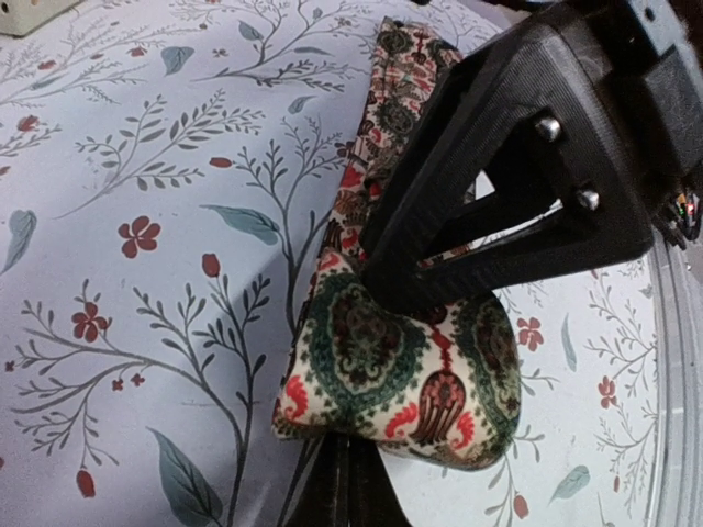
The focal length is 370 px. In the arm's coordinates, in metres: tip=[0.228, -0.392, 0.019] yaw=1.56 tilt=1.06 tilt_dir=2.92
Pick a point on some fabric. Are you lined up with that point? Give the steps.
Fabric: at (423, 384)
Going straight down, the gripper lands at: (349, 447)
Gap right in the picture: about 0.009 m
Gap up in the picture: about 0.013 m
Picture right, in the arm's axes = (cos(yaw), sin(yaw)) = (cos(1.56), sin(1.56)) = (0.011, 1.000)
Picture up, in the arm's axes = (-sin(yaw), cos(yaw)) = (-1.000, 0.011)
Move = gap right * picture right + gap up * picture up = 0.009 * (0.011, 1.000) + 0.013 * (-1.000, 0.011) = (-0.013, 0.009) m
New position = tip + move = (0.228, -0.392) + (-0.013, 0.009) = (0.215, -0.383) m
Distance to move = sqrt((-0.013)^2 + 0.009^2) = 0.016 m
Lined up (within 0.02 m)? 0.016 < 0.02, so yes
